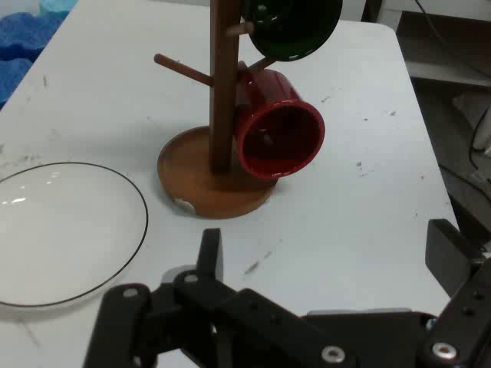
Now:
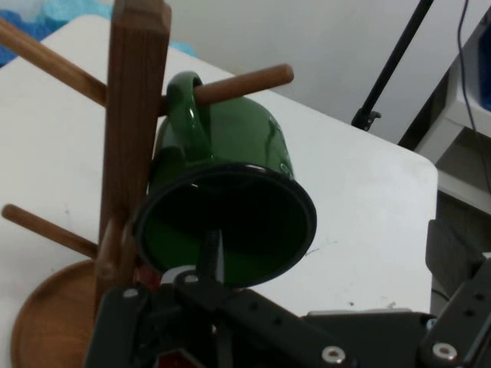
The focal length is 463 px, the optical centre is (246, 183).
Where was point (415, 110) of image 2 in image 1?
[359, 12]
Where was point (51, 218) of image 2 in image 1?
[139, 124]
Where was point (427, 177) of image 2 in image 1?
[388, 36]
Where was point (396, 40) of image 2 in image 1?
out of view
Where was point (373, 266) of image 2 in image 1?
[371, 96]
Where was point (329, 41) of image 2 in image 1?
out of view
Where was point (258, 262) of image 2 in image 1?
[313, 39]
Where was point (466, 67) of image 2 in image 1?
out of view
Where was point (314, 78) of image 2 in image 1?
hidden
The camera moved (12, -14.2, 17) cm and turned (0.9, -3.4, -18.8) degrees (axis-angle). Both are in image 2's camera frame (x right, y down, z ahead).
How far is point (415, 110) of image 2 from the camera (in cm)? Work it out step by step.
Match in image 1: (359, 12)
Lens distortion: small
Without the rotation = (359, 12) rotated by (-0.9, 3.4, 18.8) degrees = (436, 67)
Parallax in y = 67 − 110 = -43 px
Pixels from centre = 67 − 183 = -116 px
Depth = (focal length × move down − pixels from centre × move ahead) ÷ parallax = (463 × (-14.2) − (-116) × 17) ÷ (-43) = (-6574.6 − (-1972)) ÷ (-43) = -4602.6 ÷ (-43) = 107.0 cm
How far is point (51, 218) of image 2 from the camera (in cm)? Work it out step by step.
Match in image 1: (139, 124)
Lens distortion: small
Without the rotation = (139, 124) rotated by (-0.9, 3.4, 18.8) degrees = (190, 105)
Parallax in x = 190 − 51 = 139 px
Pixels from centre = 190 − 246 = -56 px
Depth = (focal length × move right − pixels from centre × move ahead) ÷ parallax = (463 × 12 − (-56) × 17) ÷ 139 = (5556 − (-952)) ÷ 139 = 6508 ÷ 139 = 46.8 cm
